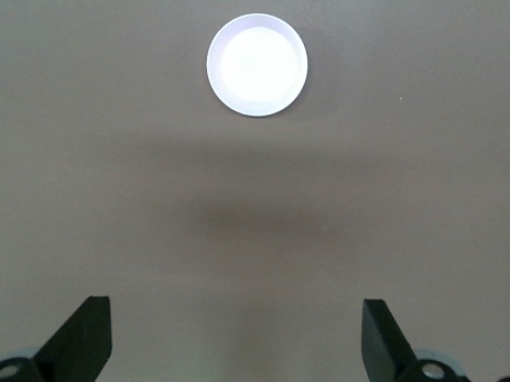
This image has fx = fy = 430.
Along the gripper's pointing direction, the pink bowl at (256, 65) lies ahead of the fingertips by 15.3 in.
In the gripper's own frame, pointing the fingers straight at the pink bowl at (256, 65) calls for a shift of 0.1 in to the left and 5.1 in up.
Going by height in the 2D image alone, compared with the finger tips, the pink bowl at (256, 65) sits higher.
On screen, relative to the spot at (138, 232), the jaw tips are lower.
